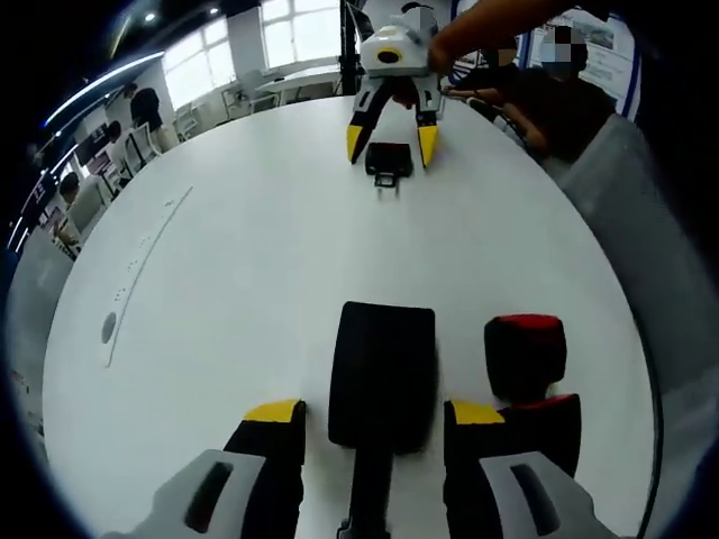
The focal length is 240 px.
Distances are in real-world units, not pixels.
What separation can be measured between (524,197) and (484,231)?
0.10 metres

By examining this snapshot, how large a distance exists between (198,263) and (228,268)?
4.7cm

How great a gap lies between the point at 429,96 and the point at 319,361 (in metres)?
0.30

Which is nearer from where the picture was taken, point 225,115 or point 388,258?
point 388,258

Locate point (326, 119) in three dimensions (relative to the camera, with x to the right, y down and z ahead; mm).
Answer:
(-90, -334, 376)

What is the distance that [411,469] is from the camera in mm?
103

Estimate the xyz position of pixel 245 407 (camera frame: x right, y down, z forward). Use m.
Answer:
(-0.081, 0.076, 0.123)

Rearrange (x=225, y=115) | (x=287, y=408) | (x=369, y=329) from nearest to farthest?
(x=287, y=408) → (x=369, y=329) → (x=225, y=115)

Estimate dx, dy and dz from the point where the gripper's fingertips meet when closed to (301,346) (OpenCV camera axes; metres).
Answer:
(-0.049, -0.021, 0.030)

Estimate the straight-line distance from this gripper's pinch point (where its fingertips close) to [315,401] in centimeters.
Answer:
3.9

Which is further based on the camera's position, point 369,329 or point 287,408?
point 369,329

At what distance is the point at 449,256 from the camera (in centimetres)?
18.0

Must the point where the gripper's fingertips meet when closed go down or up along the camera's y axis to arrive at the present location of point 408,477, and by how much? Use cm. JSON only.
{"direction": "down", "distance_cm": 4.7}

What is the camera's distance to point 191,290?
17.3cm

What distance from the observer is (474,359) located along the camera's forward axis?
136 millimetres

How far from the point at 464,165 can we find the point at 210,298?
0.32 m

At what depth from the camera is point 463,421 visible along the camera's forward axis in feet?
0.26

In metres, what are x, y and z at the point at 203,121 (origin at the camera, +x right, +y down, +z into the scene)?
(-2.798, -2.786, 2.457)

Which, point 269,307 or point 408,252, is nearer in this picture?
point 269,307

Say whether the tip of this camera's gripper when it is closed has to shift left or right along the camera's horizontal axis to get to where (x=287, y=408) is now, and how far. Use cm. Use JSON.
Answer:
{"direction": "left", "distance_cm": 4.2}

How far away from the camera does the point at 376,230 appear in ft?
0.64

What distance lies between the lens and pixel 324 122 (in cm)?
36.6

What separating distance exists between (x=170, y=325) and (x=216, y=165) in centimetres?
31.5

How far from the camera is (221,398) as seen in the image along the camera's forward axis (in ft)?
0.41

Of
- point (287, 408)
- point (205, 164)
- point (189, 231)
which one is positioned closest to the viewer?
point (287, 408)

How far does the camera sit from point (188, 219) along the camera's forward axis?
0.765 ft

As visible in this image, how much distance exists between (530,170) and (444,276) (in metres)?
0.27
